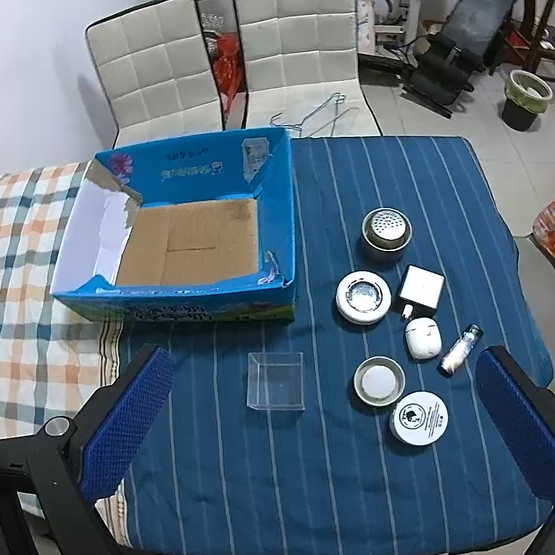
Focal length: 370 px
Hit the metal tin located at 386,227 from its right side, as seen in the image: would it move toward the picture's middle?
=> yes
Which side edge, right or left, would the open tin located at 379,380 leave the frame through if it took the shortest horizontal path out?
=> right
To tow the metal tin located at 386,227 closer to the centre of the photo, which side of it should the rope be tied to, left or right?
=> left
